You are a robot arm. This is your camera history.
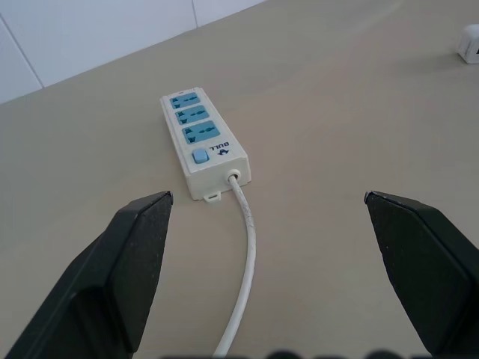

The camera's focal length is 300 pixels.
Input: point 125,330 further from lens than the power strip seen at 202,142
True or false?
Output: false
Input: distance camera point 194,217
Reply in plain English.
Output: About 10.4 inches from the camera.
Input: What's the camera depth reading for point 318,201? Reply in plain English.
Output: The depth is 10.1 inches.
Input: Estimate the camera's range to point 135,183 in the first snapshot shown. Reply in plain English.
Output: 12.2 inches, roughly.
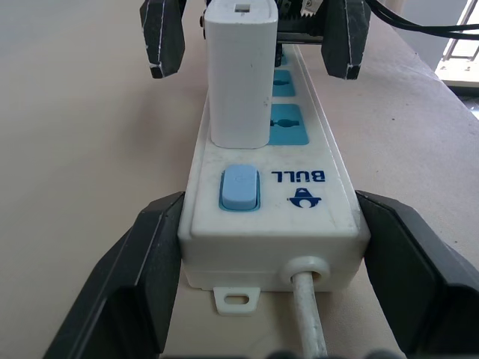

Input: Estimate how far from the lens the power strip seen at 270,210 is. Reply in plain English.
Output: 3.6 inches or so.
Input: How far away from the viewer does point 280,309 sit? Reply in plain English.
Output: It's 3.9 inches away.
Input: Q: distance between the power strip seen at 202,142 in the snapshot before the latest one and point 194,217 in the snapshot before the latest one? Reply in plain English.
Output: They're about 2.7 inches apart.
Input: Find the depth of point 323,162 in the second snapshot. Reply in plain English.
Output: About 4.2 inches from the camera.
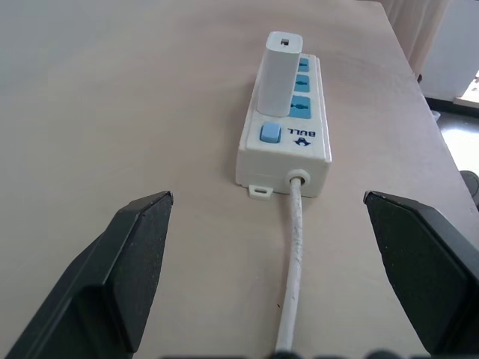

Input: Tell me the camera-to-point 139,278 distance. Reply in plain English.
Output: The camera is 2.8 inches from point 139,278.
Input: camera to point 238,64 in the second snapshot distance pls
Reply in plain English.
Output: I'd say 3.8 inches.
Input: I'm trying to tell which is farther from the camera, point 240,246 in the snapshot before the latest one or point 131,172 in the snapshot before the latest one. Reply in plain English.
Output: Point 131,172 in the snapshot before the latest one is farther.
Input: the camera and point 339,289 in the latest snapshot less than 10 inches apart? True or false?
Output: true
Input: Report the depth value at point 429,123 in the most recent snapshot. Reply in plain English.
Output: Point 429,123 in the most recent snapshot sits about 11.0 inches away.
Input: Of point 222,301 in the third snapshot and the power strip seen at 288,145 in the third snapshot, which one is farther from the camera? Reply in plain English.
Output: That's the power strip seen at 288,145 in the third snapshot.
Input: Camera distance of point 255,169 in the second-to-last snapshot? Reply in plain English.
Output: Point 255,169 in the second-to-last snapshot sits about 3.9 inches away.
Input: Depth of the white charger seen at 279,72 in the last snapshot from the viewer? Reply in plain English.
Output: I'd say 6.9 inches.
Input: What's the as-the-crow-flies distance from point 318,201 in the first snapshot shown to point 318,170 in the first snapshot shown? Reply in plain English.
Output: Around 1.5 inches, point to point.
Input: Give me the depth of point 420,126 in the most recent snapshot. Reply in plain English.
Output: Roughly 10.8 inches from the viewpoint.
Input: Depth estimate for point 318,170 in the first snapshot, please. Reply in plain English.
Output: The camera is 11.2 inches from point 318,170 in the first snapshot.
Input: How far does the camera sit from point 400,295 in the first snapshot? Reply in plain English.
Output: That's 3.2 inches.
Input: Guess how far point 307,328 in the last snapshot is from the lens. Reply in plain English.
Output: Point 307,328 in the last snapshot sits about 5.4 inches away.
